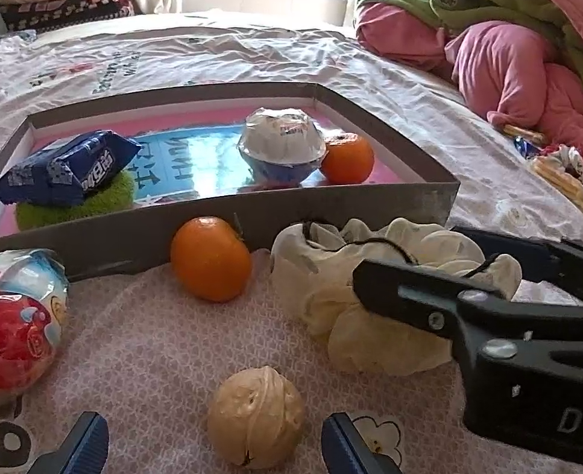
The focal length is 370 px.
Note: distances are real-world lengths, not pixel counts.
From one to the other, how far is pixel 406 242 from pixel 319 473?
10.1 cm

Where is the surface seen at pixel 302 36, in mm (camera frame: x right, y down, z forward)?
(52, -511, 849)

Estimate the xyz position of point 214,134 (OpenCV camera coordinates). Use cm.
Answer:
(-6.3, -9.1, 31.2)

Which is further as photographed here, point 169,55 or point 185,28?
point 185,28

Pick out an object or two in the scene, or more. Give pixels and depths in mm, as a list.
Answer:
- walnut (256,426): 102 mm
- orange (348,157): 242 mm
- foil-lidded cup (282,145): 207 mm
- cream scrunchie (381,341): 127 mm
- blue snack packet (71,169): 167 mm
- grey tray (116,245): 162 mm

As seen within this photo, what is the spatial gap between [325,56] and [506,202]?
0.457m

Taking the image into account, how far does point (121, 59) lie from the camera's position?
54.5 cm

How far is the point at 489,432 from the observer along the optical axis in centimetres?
6.3

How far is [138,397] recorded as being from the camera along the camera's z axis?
11.8cm

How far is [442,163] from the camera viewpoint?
340 millimetres

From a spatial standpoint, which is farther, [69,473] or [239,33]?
[239,33]

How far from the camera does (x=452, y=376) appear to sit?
14.7 centimetres

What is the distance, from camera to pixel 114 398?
11.5cm

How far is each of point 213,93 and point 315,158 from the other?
200 mm

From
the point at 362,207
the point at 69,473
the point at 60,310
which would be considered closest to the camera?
the point at 69,473

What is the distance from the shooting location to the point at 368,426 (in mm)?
128

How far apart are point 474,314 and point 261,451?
2.96 inches

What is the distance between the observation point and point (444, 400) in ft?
0.455
